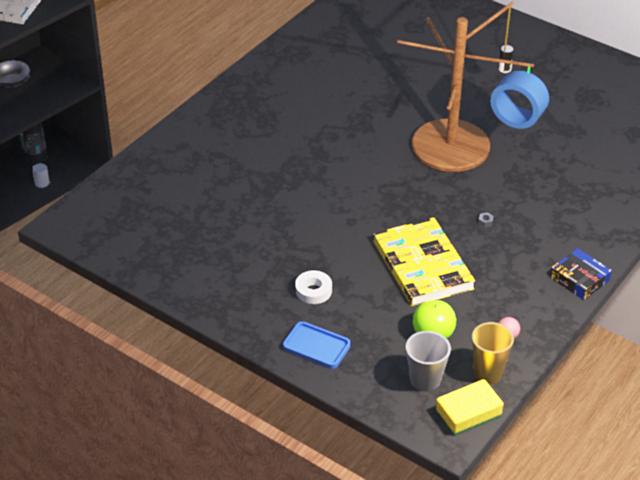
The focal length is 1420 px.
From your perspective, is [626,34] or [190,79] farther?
[190,79]

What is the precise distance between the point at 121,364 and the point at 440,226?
2.477ft

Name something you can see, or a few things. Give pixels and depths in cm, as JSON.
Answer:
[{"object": "cup", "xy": [491, 351], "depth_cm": 237.3}, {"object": "book", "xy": [423, 261], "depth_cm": 263.1}]

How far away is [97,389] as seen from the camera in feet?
7.765

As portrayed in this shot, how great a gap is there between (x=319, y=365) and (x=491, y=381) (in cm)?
29.9

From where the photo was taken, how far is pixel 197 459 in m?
2.296

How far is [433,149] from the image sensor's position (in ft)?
9.444

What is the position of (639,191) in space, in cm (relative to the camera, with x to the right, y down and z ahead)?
(63.4, -9.6, 281.1)

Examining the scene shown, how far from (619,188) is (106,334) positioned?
43.90 inches

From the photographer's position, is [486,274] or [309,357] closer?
[309,357]

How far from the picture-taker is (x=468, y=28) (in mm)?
3212

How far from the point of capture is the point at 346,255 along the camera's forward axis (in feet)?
8.766

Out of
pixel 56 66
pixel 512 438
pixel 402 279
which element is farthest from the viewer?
pixel 56 66

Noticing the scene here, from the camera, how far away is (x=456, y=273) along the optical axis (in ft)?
8.557

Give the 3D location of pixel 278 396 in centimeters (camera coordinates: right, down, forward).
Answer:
(-10.3, 38.9, 352.3)

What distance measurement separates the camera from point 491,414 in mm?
2372

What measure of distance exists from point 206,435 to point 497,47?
4.320ft

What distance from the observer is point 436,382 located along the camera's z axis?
7.931ft
